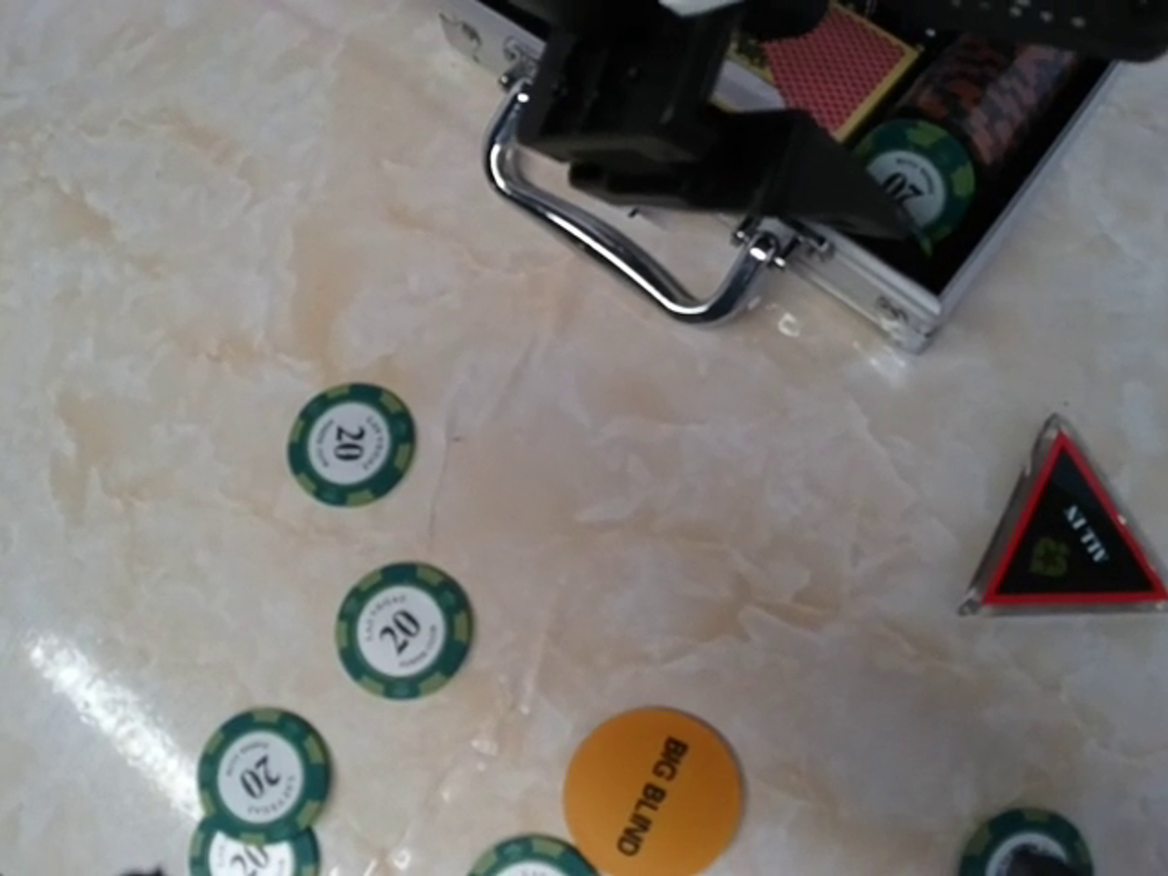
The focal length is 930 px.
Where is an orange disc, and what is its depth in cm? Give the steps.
Position in the image: (654, 780)
Edge pixels: (564, 792), (741, 792)
Span in pixels = 741 - 564 = 177 px
Physical span: about 4.9 cm
Distance = focal length * physical span / span in pixels = 930 * 4.9 / 177 = 25.7 cm
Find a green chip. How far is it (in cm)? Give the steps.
Position in the image: (354, 438)
Edge pixels: (352, 385), (352, 506)
Span in pixels = 506 - 385 = 121 px
Physical span: about 3.9 cm
Distance = focal length * physical span / span in pixels = 930 * 3.9 / 121 = 30.0 cm
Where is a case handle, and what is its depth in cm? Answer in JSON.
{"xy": [763, 241], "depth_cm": 26.9}
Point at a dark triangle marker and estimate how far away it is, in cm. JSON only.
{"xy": [1068, 552], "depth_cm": 25.1}
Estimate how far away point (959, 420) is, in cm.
27.6
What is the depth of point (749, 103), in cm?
28.5
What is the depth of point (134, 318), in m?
0.307
